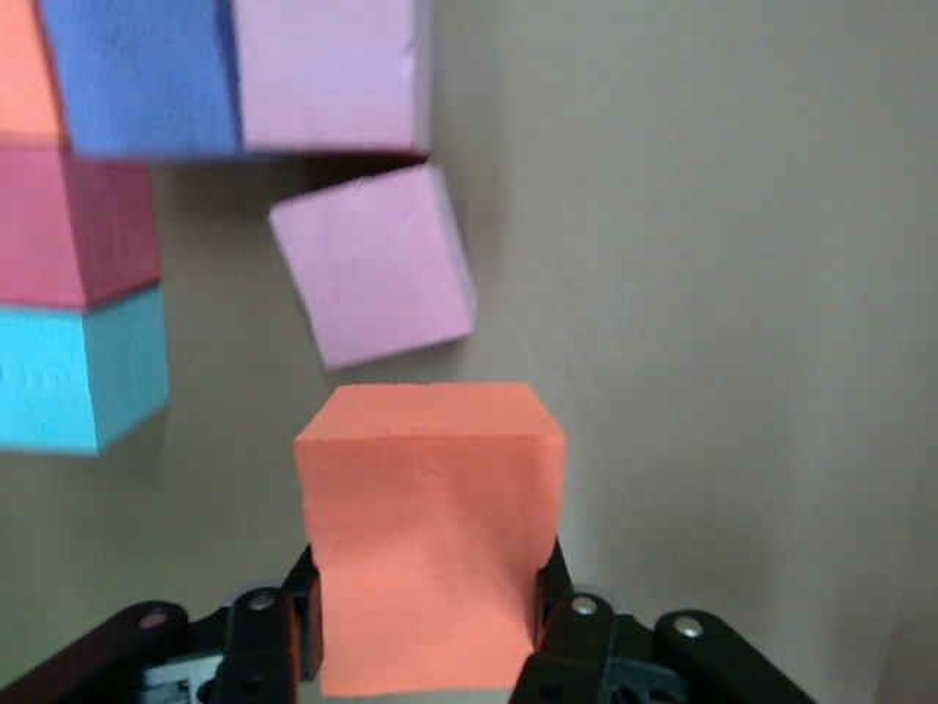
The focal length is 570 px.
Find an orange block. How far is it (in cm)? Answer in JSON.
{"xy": [431, 483], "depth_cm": 12.1}
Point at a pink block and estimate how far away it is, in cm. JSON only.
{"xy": [370, 245], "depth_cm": 20.4}
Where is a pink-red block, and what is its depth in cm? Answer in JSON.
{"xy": [79, 248], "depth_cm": 21.2}
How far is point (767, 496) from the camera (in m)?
0.30
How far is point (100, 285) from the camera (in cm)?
22.4
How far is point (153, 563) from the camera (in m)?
0.32
